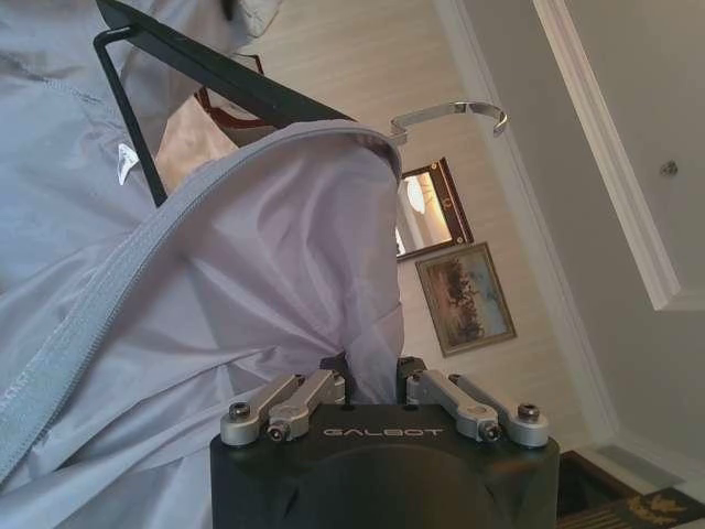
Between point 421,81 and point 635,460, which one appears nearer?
point 635,460

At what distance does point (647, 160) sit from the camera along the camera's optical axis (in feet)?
7.95

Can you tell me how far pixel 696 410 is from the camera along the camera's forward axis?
2.50 m

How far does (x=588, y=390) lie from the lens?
3452mm

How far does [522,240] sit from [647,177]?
1.21 metres

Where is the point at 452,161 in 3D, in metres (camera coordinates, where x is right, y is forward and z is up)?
(0.907, 3.712, 0.918)

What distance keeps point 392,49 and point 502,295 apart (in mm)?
2394

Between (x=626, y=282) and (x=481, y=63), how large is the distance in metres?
2.24

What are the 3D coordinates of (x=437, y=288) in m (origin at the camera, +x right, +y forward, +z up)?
(0.754, 3.583, -0.171)

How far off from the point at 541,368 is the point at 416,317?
3.564 ft

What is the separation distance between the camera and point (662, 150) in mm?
2299

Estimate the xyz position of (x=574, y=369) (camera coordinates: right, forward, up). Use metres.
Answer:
(1.850, 3.476, -0.831)

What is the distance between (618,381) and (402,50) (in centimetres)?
327.9

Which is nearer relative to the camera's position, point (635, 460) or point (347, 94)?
point (635, 460)

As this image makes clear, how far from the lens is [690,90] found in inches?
80.16

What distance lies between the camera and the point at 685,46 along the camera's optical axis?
1.99m

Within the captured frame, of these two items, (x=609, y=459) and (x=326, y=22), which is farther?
(x=326, y=22)

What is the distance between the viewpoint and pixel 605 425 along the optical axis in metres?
3.41

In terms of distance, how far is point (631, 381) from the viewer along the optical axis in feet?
9.99

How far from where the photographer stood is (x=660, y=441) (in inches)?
114.85

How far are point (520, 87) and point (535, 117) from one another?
28.3cm
